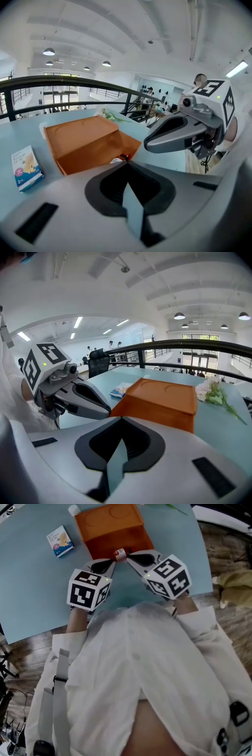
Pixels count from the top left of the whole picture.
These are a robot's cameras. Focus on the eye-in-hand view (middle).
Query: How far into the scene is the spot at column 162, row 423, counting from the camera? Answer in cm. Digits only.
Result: 20.9
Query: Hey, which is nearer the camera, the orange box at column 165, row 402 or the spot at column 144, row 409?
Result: orange box at column 165, row 402
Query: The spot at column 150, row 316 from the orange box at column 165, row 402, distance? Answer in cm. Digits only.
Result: 473.6
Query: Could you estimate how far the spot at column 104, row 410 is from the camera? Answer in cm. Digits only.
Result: 13.0
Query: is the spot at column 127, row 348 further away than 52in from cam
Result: Nope
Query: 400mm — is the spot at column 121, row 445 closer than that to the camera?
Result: Yep
